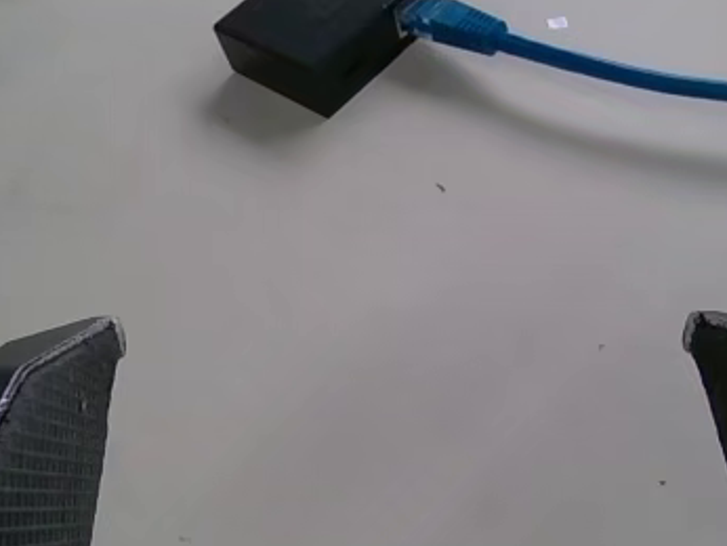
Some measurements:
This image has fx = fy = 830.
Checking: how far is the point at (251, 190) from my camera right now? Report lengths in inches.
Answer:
8.7
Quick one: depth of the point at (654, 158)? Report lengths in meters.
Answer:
0.195
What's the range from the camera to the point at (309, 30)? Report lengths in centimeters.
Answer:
23.6
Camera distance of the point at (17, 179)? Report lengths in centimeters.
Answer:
24.5
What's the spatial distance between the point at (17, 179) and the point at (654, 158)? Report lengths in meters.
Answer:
0.178
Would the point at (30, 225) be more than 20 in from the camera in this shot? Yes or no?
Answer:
No
